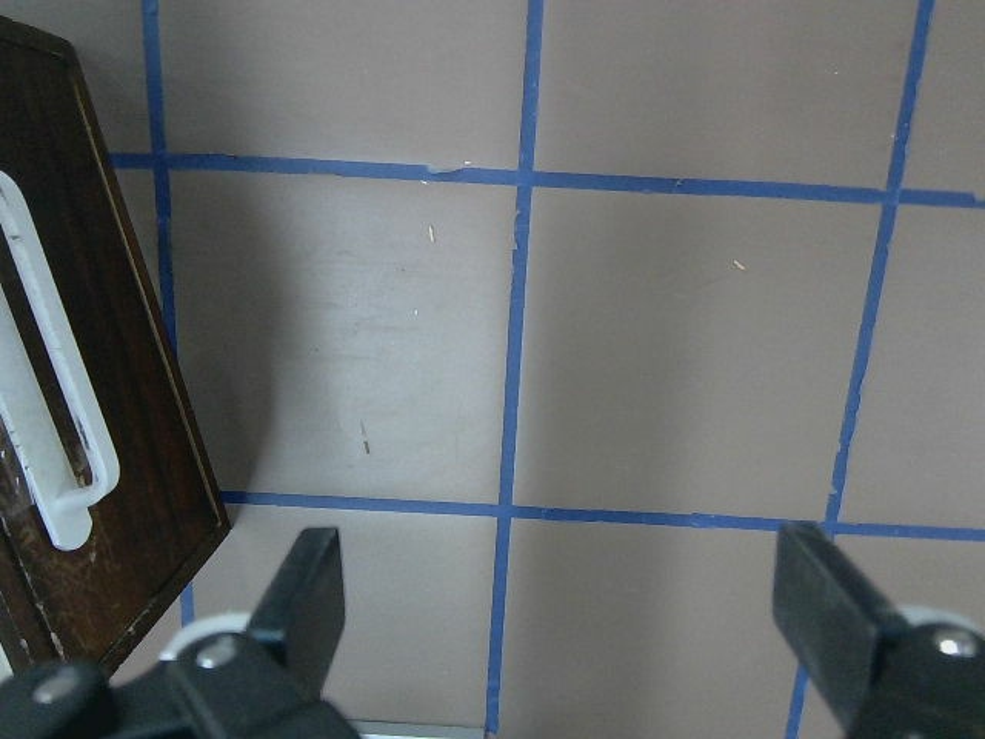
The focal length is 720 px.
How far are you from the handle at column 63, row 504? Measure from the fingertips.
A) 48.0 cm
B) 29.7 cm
B

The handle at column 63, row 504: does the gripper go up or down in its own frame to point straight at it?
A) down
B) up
A

